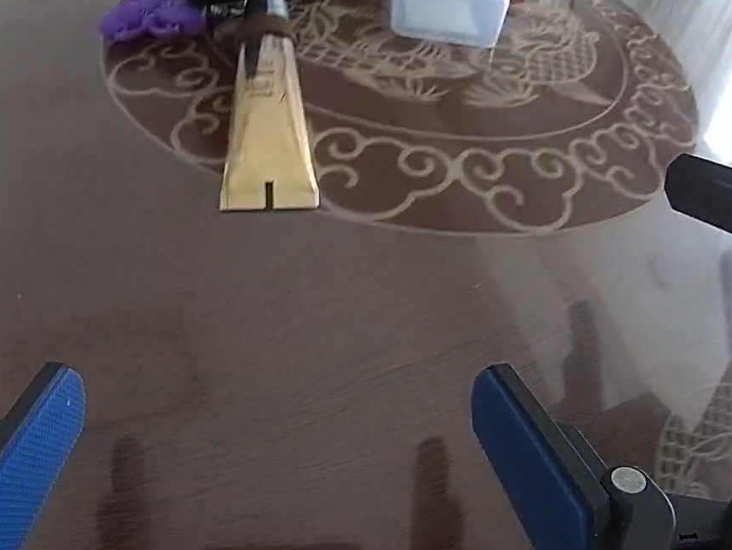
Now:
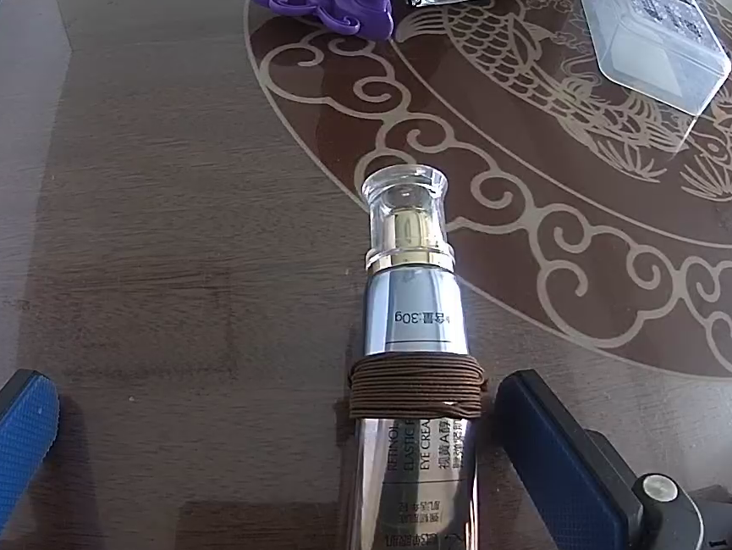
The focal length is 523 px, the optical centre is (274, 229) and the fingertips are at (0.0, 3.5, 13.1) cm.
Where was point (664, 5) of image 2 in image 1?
out of view
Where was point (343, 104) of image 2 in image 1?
[166, 91]
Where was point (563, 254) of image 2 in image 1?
[336, 161]
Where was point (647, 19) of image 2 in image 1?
out of view
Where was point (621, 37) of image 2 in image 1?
out of view
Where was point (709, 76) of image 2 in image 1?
[491, 12]
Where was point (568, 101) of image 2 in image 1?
[356, 56]
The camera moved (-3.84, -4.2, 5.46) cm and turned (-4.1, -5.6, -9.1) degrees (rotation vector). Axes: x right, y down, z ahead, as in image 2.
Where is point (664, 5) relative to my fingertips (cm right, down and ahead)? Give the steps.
Same point in image 1: out of view, so can't triangulate
Estimated depth ≈ 17.3 cm
Right of the camera ≈ 17.9 cm
Down from the camera ≈ -10.3 cm
Offset = (right, down, depth) − fingertips = (17.9, -10.3, 17.3) − (0.0, 3.5, 13.1) = (17.9, -13.8, 4.2) cm
Would closing now pinch that exact spot? no
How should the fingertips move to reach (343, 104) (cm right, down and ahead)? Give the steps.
Same point in image 1: (166, 91)
Lens distortion: small
Without the rotation = (166, 91) rotated by (4.1, 5.6, 9.1) degrees = (243, 41)
Disparity in x = 243 − 343 = -100 px
Pixels from centre = 243 − 274 = -31 px
Depth = (focal length × move right − pixels from centre × move ahead) ÷ disparity = (523 × (-3.84) − (-31) × 5.46) ÷ (-100) = (-2008.32 − (-169.26)) ÷ (-100) = -1839.06 ÷ (-100) = 18.4 cm
Right of the camera = (x − centre x) × depth ÷ focal length = (343 − 274) × 18.4 ÷ 523 = 2.4 cm
Down from the camera = (y − centre y) × depth ÷ focal length = (104 − 229) × 18.4 ÷ 523 = -4.4 cm
Offset = (right, down, depth) − fingertips = (2.4, -4.4, 18.4) − (0.0, 3.5, 13.1) = (2.4, -7.9, 5.3) cm
Would closing now pinch that exact spot? no
